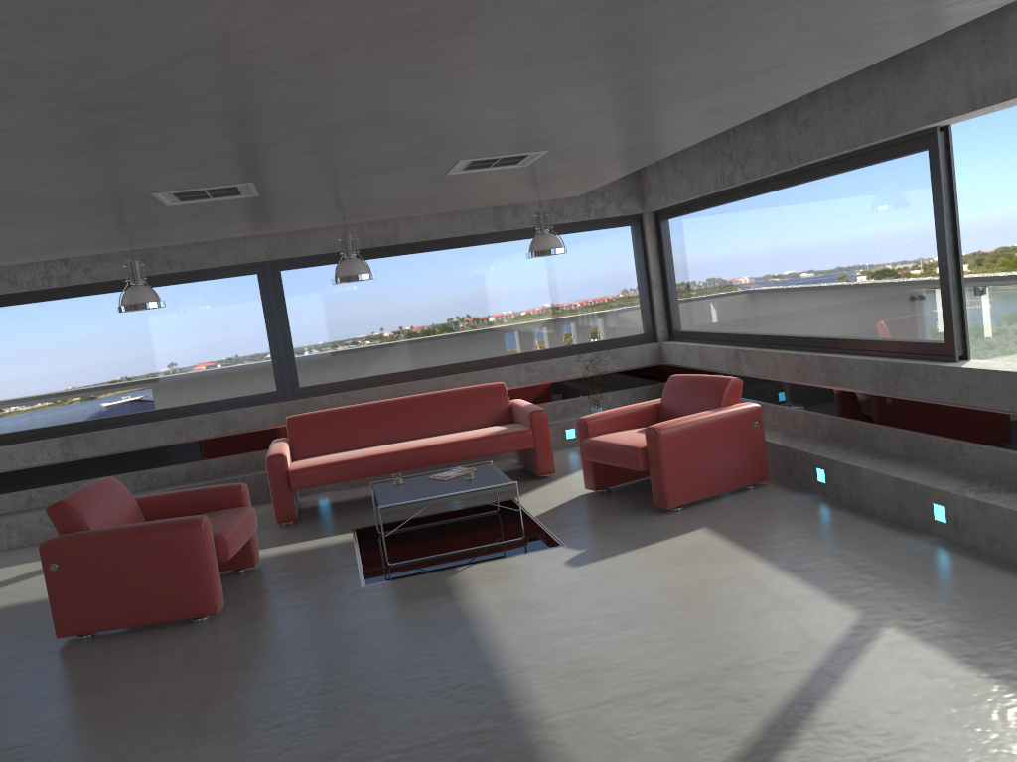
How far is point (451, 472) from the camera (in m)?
7.025
